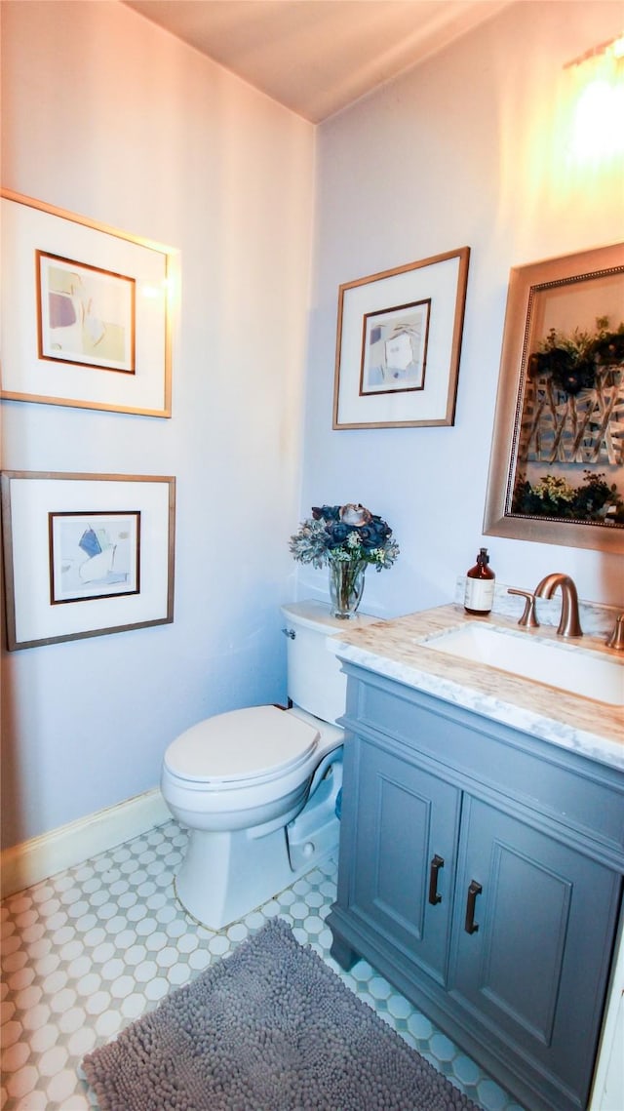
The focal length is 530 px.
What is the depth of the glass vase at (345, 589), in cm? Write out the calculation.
Edge pixels: (347, 561), (347, 619)
True size ~ 18.6 cm
Size in pixels = 619 - 561 = 58 px
Depth = focal length * true size / size in pixels = 530 * 18.6 / 58 = 170.0 cm
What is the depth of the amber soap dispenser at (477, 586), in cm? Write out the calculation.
Edge pixels: (483, 548), (477, 615)
True size ~ 17.9 cm
Size in pixels = sqrt((483 - 477)**2 + (615 - 548)**2) = 67 px
Depth = focal length * true size / size in pixels = 530 * 17.9 / 67 = 141.6 cm
